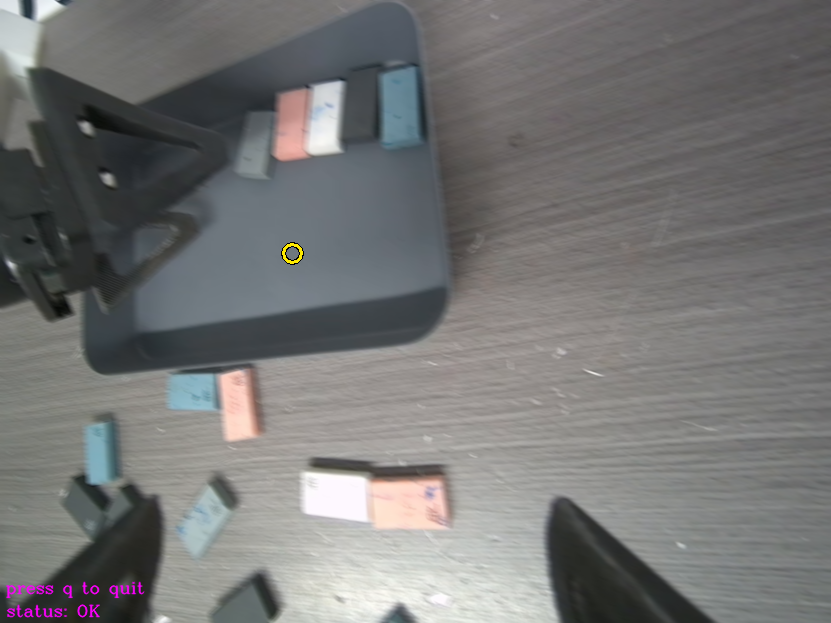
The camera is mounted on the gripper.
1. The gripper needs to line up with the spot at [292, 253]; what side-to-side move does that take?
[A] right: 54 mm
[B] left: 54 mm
[B] left: 54 mm
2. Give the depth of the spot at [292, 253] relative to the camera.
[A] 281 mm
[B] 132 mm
[A] 281 mm
